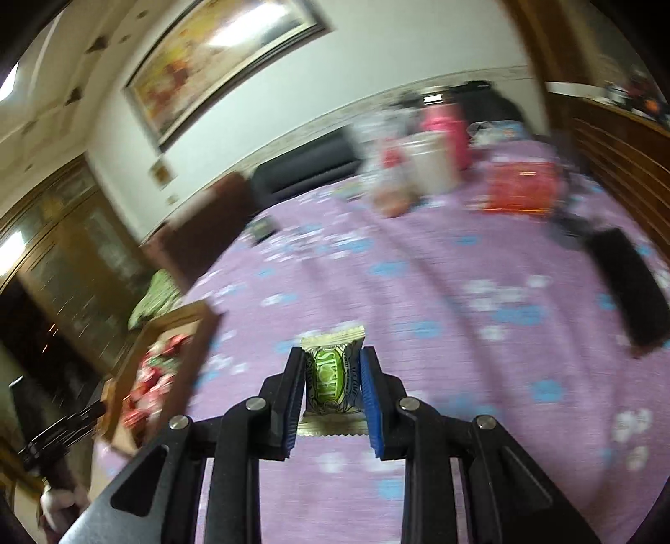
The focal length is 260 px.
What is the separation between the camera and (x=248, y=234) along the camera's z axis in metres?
0.727

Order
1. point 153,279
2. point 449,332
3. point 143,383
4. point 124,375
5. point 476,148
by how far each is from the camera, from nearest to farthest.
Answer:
point 449,332
point 143,383
point 124,375
point 476,148
point 153,279

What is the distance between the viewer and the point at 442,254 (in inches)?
11.57

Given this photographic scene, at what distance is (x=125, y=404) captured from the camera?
30.9cm

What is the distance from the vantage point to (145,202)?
2374 millimetres

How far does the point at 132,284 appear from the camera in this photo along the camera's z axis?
8.606 feet

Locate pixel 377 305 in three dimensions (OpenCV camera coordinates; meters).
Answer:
(0.052, 0.019, 0.283)

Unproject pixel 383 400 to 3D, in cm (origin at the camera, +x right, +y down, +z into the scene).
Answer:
(1.8, 3.8, 8.0)

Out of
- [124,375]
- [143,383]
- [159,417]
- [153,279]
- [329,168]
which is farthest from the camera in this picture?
[153,279]

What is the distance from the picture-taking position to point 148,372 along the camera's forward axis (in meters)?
0.361

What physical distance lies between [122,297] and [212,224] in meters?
2.113

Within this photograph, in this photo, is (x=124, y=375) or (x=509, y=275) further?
(x=124, y=375)

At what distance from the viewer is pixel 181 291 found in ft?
4.862

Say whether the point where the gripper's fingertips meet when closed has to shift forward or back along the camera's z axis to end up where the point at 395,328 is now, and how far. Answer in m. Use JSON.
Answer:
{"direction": "forward", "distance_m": 0.119}

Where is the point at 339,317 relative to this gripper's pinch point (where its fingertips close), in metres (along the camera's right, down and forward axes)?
(0.009, -0.003, 0.168)

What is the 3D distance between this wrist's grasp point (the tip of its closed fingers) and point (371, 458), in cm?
10.2

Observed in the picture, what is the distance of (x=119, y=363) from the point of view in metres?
2.248

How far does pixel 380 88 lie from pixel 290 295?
1590 millimetres

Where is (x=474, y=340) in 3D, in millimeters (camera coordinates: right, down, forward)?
(123, 45, 195)

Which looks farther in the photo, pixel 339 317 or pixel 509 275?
pixel 339 317

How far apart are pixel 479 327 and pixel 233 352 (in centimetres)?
31.1

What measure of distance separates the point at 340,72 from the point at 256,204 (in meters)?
1.110

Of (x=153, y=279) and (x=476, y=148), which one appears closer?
(x=476, y=148)

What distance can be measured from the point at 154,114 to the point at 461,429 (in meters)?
2.833

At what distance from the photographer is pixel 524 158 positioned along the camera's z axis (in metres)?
0.350

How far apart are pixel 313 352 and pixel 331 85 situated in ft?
5.889

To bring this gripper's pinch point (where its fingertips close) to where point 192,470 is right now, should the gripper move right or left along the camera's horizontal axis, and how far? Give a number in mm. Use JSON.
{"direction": "left", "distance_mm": 40}
